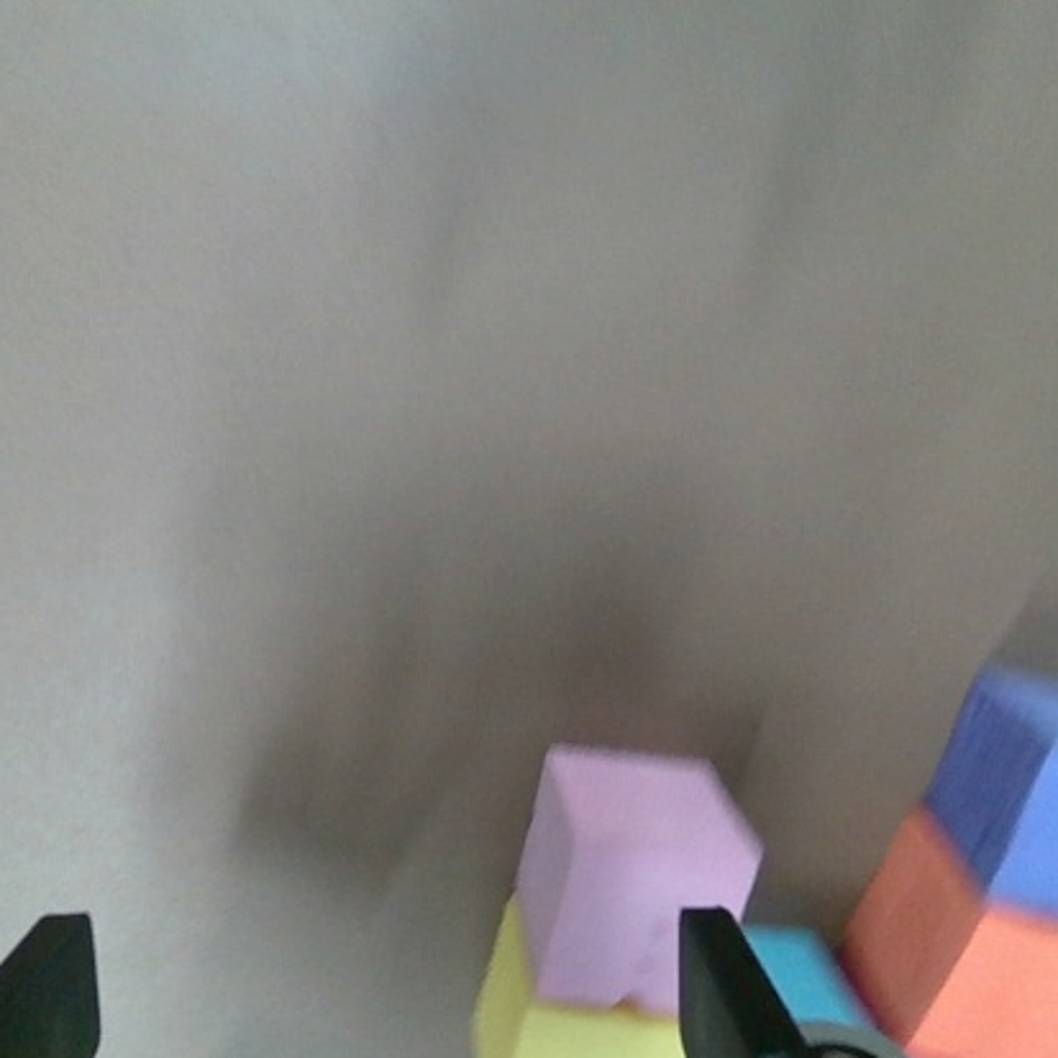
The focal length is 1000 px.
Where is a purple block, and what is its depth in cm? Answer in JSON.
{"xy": [639, 838], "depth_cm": 30.5}
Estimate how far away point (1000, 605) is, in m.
0.350
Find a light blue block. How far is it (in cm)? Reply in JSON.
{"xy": [792, 954], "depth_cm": 37.5}
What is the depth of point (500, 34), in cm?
28.6
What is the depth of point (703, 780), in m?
0.351
